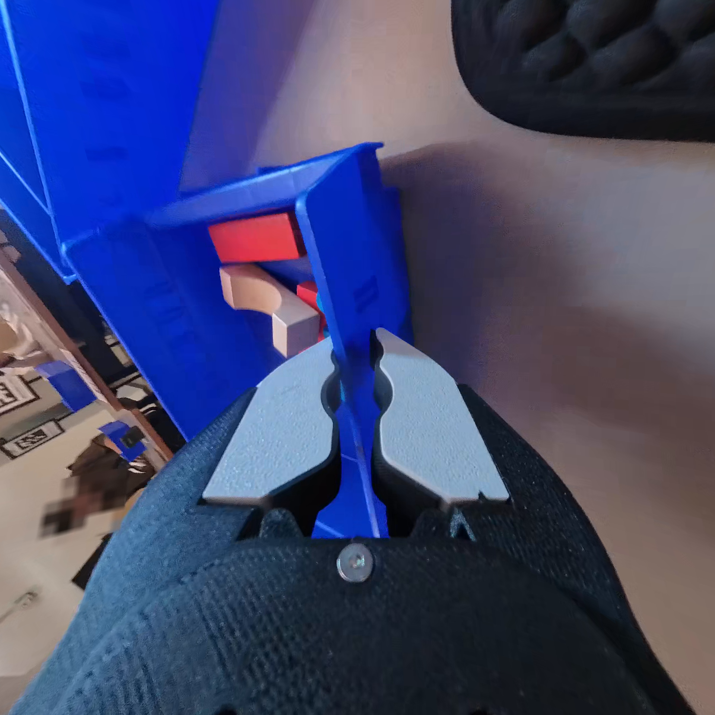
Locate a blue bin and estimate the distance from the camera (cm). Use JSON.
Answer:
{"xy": [344, 270], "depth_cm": 11.8}

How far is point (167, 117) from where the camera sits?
8.19 inches

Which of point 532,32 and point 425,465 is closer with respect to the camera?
point 425,465

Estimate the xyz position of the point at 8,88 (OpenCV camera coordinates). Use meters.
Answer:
(-0.326, -0.251, 0.280)

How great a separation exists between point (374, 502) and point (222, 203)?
18.0 centimetres

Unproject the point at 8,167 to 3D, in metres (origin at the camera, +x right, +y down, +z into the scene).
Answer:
(-0.339, -0.185, 0.291)

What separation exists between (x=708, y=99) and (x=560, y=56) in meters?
0.04

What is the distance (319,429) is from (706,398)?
177mm

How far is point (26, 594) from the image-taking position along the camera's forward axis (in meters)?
3.15

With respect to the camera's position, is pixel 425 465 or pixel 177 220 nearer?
pixel 425 465

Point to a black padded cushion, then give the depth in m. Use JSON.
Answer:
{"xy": [599, 66], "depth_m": 0.095}

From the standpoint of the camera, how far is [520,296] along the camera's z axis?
0.526 feet

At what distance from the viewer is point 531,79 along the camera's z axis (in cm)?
10.5

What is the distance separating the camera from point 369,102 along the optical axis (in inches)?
6.09

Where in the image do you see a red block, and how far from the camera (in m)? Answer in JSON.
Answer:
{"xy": [255, 240], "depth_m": 0.192}

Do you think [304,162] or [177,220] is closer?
[304,162]

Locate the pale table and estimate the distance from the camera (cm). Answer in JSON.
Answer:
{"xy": [542, 309], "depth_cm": 15.7}

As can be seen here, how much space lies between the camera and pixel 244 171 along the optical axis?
22.6 centimetres

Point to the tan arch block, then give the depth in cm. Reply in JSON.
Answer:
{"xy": [270, 305], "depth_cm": 22.5}

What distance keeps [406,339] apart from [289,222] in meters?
0.10

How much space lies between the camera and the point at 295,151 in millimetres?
193

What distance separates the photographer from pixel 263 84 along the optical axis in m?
0.18
